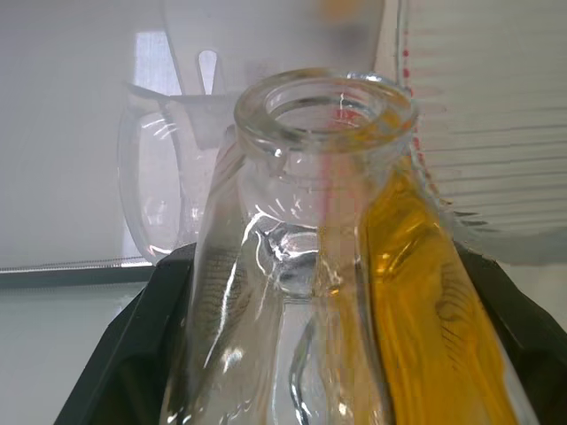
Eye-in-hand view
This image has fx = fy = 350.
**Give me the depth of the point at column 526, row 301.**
6.6 centimeters or so.

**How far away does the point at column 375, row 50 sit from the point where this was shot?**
I'd estimate 39.3 centimeters.

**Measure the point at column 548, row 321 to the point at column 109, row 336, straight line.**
The distance is about 7.9 centimeters.

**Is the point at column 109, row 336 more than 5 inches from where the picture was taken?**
No.

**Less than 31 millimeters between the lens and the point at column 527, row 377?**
No.

